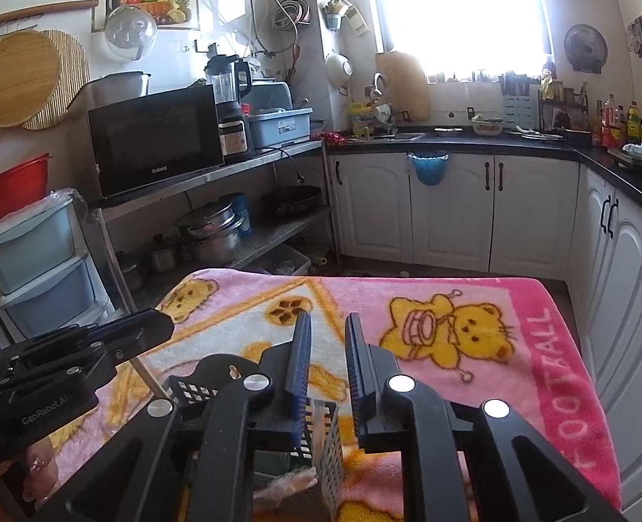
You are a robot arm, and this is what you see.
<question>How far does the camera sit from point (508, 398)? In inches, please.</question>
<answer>12.4</answer>
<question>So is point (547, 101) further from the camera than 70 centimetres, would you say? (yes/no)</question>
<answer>Yes.</answer>
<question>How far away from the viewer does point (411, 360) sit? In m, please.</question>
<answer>0.416</answer>
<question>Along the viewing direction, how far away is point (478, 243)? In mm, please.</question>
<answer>1373</answer>
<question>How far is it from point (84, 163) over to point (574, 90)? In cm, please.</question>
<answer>225.4</answer>
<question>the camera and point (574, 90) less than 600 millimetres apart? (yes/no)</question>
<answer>No.</answer>
